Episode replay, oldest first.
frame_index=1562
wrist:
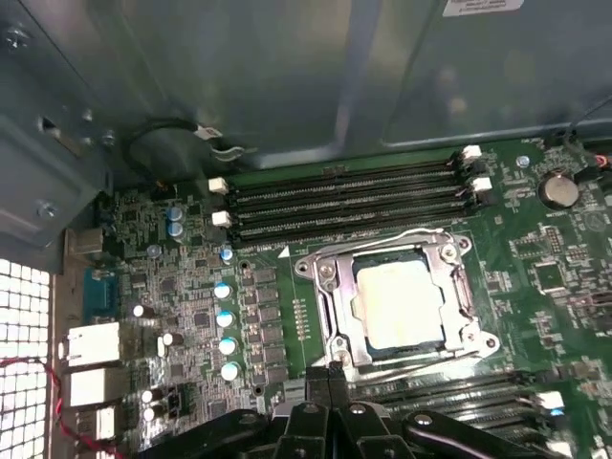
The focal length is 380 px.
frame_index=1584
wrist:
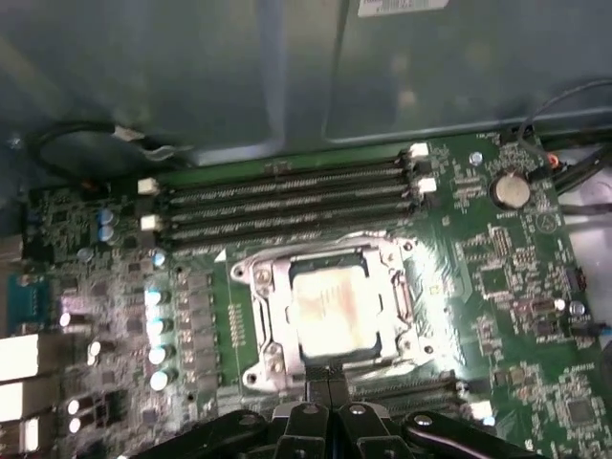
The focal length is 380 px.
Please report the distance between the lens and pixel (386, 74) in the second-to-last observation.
167 mm
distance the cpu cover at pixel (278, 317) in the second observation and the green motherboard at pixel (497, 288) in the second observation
122 mm
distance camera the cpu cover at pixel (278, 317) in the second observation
197 mm
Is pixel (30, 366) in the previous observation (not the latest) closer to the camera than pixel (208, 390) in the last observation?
yes
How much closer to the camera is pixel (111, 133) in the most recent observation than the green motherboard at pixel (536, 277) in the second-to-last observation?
44 mm
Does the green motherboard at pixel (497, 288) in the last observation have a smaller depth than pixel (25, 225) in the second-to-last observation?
no
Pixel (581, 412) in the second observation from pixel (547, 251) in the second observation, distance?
86 mm
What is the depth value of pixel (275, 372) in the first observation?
191 mm
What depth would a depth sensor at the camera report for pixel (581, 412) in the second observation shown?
198 mm
